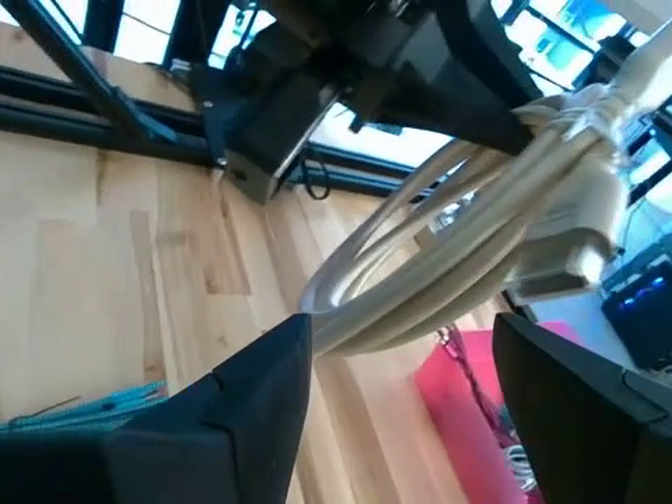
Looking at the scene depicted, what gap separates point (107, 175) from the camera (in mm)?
460

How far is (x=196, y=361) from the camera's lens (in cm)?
37.9

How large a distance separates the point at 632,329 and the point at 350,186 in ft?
8.606

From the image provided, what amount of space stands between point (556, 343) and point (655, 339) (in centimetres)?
298.2

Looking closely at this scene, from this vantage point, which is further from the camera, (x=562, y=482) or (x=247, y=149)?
(x=247, y=149)

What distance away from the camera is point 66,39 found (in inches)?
15.53

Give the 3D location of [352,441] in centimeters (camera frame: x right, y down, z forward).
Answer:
(1.5, 16.7, 39.9)

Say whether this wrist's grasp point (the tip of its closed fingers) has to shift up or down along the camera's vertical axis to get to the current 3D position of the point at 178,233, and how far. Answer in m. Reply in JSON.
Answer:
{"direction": "up", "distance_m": 0.037}

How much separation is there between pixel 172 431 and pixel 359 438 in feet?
1.239

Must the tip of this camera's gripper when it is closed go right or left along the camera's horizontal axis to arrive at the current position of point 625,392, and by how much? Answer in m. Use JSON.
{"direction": "right", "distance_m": 0.024}

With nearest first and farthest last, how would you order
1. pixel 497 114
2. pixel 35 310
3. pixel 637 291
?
pixel 497 114
pixel 35 310
pixel 637 291

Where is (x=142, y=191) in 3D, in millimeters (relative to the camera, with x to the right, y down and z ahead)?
(-193, -61, 468)

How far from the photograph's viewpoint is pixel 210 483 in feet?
0.176

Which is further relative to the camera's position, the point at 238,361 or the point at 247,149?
the point at 247,149

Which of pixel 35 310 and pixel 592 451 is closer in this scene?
pixel 592 451

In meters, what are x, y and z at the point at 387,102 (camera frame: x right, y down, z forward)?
(0.020, -0.059, 0.177)

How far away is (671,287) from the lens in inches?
94.69

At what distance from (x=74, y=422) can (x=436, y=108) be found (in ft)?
0.967

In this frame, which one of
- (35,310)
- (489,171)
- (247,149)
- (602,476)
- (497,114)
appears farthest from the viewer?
(35,310)

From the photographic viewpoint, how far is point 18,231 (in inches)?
14.94

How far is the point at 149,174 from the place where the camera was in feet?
1.603

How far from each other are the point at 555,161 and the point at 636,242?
12.040 feet

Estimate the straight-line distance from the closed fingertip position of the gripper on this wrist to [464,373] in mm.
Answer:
350

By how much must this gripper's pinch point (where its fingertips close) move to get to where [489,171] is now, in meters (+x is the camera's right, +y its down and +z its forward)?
(0.049, -0.054, 0.086)

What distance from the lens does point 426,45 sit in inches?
6.22

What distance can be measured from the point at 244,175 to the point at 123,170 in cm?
37.1

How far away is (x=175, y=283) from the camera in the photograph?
418 millimetres
